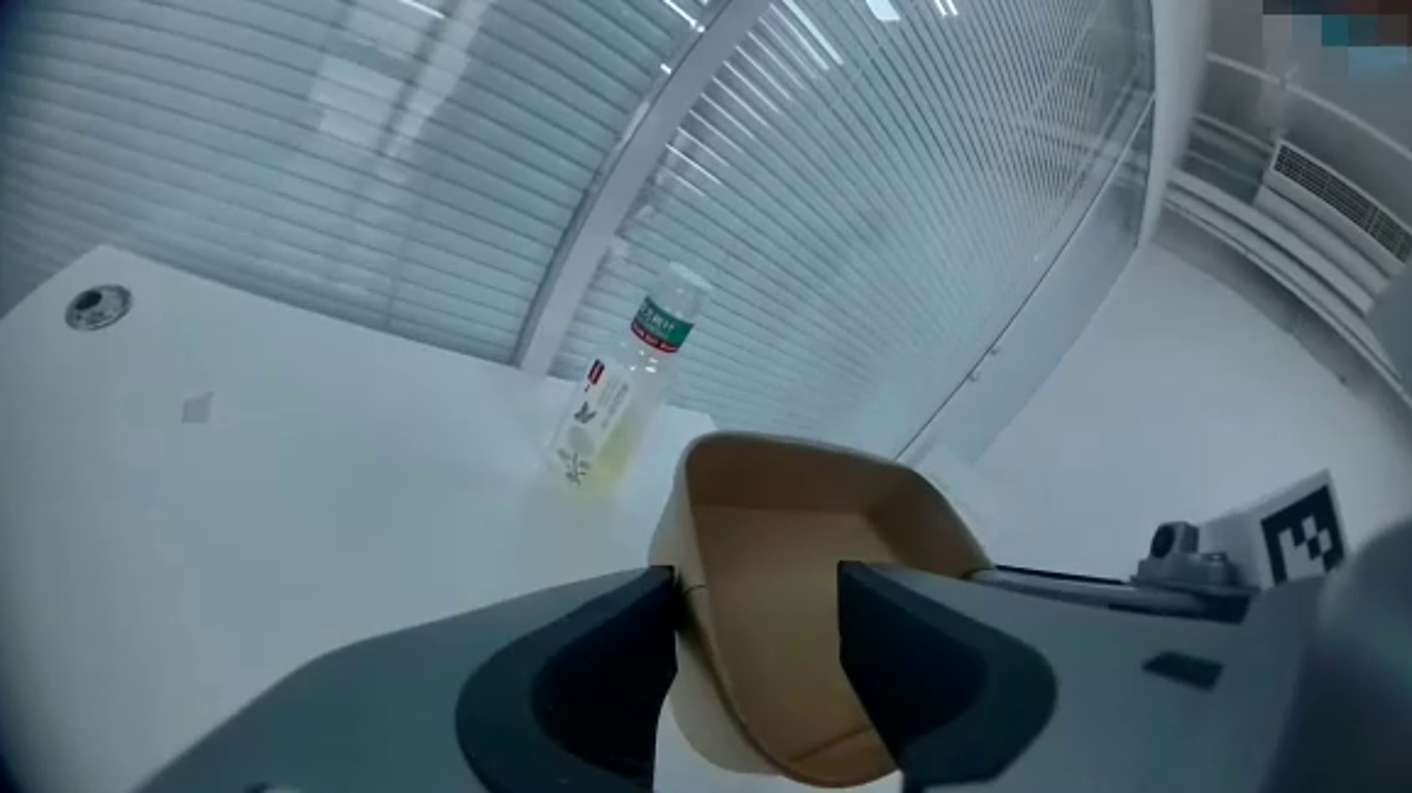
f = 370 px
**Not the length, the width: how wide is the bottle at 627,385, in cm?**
5.3 centimetres

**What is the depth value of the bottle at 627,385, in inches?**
9.9 inches

